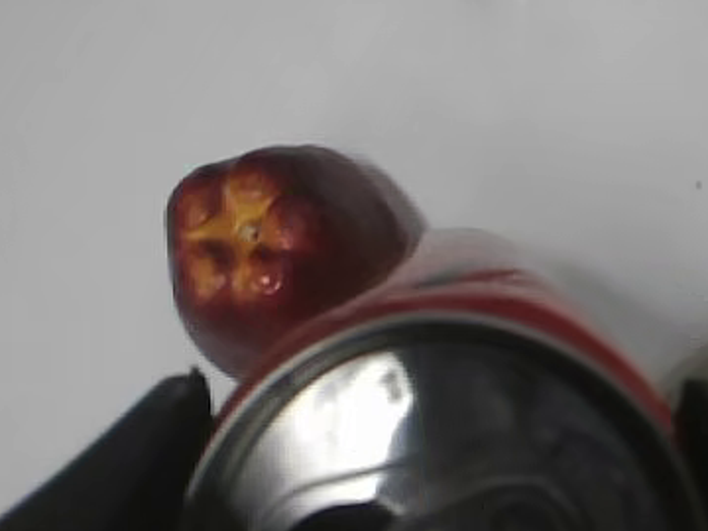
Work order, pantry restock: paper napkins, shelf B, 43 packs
- Is it the case that the dark fruit @ (260, 246) is closer to the camera than the spot at pixel (211, 75)? Answer yes or no.
- Yes
- I need the actual distance from the spot at pixel (183, 99) to the spot at pixel (81, 516), not the on-screen one. (in meters)
- 0.261 m
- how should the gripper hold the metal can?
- gently, so it doesn't dent
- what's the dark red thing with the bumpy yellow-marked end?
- a red apple
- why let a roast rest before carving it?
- Resting helps the meat hold on to its juices when it's cut.
- Between the dark fruit @ (260, 246) and the spot at pixel (642, 457), how far is it (meters)?
- 0.186 m
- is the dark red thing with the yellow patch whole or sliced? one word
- Whole
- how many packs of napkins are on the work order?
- 43 packs
